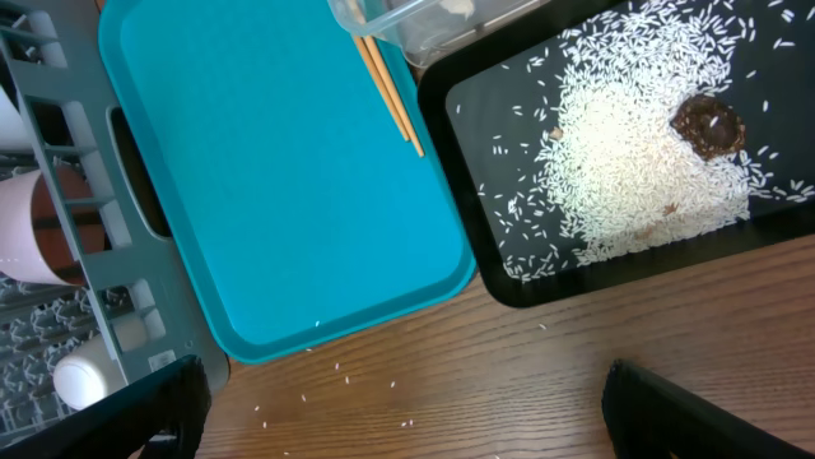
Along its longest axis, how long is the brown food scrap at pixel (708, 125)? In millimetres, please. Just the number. 43
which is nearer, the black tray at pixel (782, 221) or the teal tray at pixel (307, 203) black tray
